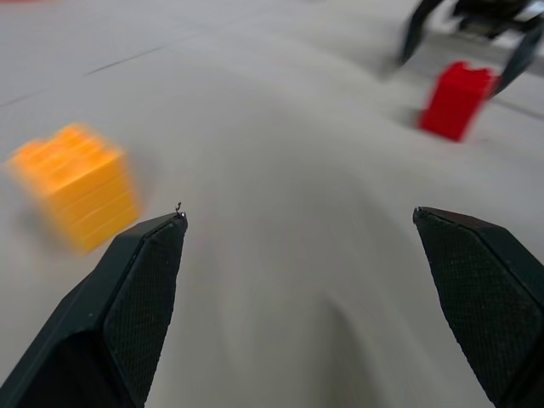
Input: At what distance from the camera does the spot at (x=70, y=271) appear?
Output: It's 0.150m away.
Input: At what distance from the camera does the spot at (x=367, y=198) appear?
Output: It's 0.182m away.
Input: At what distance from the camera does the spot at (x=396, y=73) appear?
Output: It's 0.308m away.
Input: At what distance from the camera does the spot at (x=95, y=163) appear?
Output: It's 0.138m away.
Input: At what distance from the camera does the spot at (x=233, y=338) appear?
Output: It's 0.124m away.
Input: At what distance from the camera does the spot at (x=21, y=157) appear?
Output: It's 0.137m away.
